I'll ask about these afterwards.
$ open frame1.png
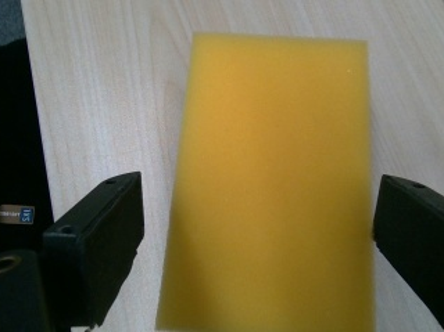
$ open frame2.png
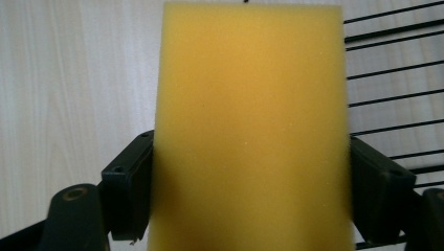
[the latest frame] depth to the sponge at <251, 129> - 7 centimeters
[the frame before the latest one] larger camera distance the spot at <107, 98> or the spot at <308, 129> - the spot at <107, 98>
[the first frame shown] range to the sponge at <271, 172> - 11 centimeters
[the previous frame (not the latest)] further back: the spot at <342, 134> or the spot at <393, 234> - the spot at <342, 134>
